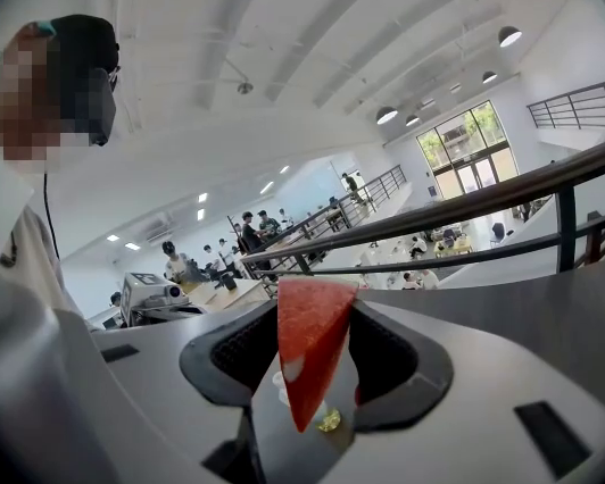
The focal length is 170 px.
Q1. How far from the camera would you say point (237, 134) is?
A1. Looks like 2.5 m.

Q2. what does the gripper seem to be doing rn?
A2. holding a red wedge-shaped piece

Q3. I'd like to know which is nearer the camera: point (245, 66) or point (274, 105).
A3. I'd say point (245, 66).

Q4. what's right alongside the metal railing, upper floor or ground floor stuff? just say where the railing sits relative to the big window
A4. in front of the big window

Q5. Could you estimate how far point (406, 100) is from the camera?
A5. Estimated at 3.9 m.

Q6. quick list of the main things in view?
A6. gripper jaws, red wedge, railing, people, tables, hanging lamps, large window, person in a headset

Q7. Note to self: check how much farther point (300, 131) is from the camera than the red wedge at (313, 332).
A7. Around 3.2 m, I think.

